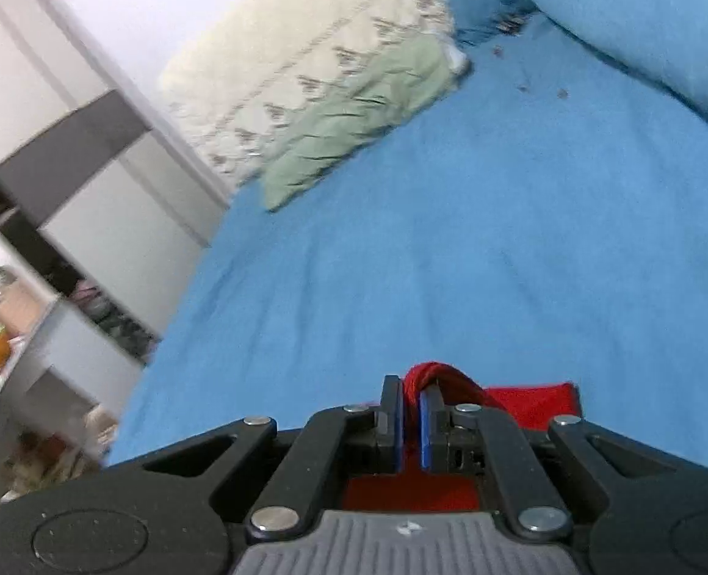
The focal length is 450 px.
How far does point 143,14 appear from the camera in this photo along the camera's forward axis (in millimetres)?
1324

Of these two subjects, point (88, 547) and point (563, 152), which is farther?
point (563, 152)

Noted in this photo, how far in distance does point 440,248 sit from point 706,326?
370 mm

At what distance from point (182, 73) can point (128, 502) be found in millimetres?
1642

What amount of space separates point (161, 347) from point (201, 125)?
2.746ft

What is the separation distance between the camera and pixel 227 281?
1.092m

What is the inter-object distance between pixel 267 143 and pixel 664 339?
54.23 inches

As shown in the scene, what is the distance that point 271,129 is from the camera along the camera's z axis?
55.69 inches

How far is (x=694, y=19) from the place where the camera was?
296 millimetres

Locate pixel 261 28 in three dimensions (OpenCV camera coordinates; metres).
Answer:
(-0.311, -0.806, 1.243)

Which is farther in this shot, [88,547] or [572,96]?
[572,96]

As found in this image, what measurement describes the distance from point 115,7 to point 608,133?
1.721 meters

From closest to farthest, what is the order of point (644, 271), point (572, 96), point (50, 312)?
1. point (644, 271)
2. point (572, 96)
3. point (50, 312)

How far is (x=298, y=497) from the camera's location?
2.66 inches

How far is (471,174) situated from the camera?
676mm

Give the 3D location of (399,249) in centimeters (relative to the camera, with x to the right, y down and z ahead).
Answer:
(6.6, -5.6, 65.9)

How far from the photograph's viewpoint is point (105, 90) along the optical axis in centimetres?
149.3

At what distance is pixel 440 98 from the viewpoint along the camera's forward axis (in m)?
0.935

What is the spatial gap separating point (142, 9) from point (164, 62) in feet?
0.781

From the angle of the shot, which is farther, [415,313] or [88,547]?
[415,313]

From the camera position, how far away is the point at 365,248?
732 millimetres

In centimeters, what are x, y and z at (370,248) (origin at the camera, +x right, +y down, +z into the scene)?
(2.6, -6.3, 72.7)

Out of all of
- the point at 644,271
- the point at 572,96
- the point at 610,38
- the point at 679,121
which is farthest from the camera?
the point at 572,96
